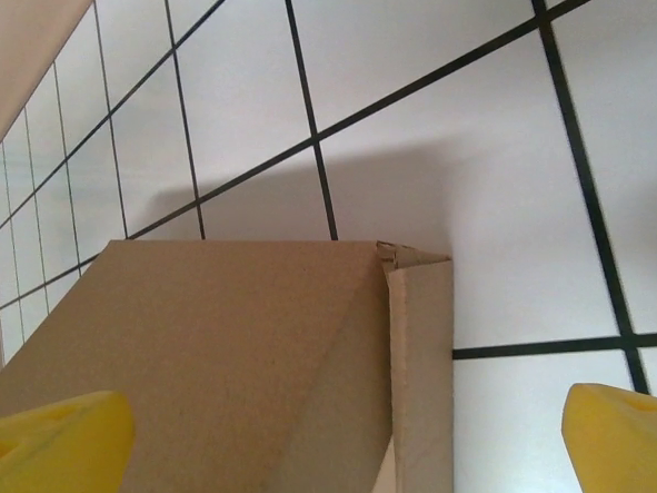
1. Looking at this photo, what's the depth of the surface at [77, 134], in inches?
15.2 inches
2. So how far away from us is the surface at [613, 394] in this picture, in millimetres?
81 millimetres
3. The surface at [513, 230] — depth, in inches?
5.6 inches
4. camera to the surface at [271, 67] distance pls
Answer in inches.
8.5 inches
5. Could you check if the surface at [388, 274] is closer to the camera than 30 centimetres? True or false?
true
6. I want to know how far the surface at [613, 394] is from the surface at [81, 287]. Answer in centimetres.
24.2 centimetres
